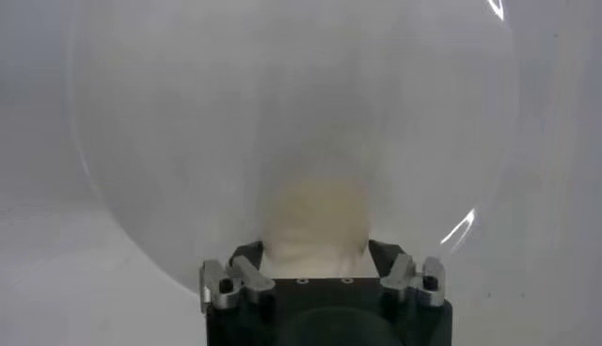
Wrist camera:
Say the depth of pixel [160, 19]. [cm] That's 19.5 centimeters.
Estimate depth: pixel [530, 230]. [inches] Maybe 12.1 inches.
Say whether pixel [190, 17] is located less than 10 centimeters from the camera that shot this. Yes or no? no
